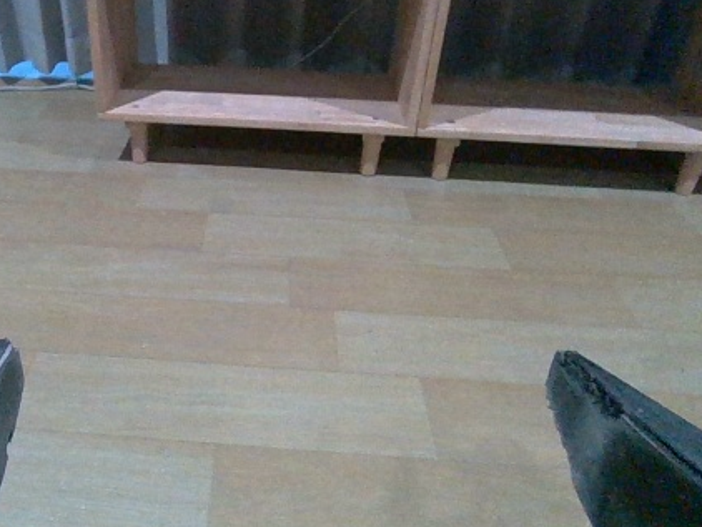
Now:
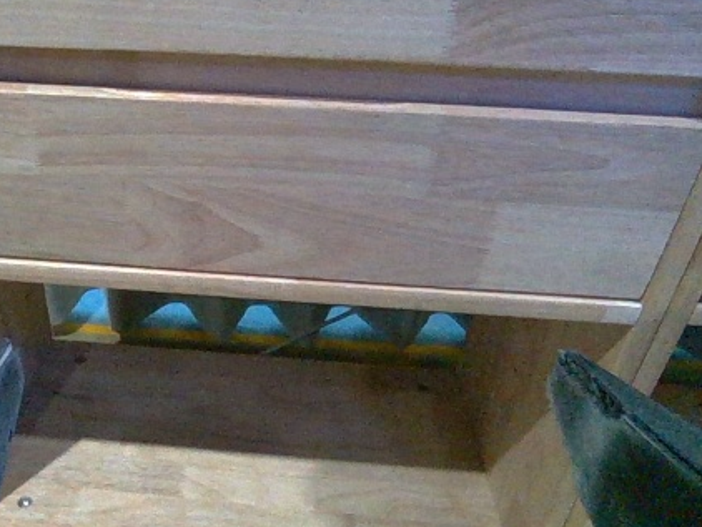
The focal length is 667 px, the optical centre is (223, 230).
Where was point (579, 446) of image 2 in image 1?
on the gripper
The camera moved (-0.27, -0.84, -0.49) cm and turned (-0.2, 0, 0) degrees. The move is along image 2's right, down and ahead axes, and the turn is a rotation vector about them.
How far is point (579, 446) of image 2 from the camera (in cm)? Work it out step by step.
Match in image 1: it moves with the camera, so can't triangulate
Depth by eye ≈ 9.4 cm
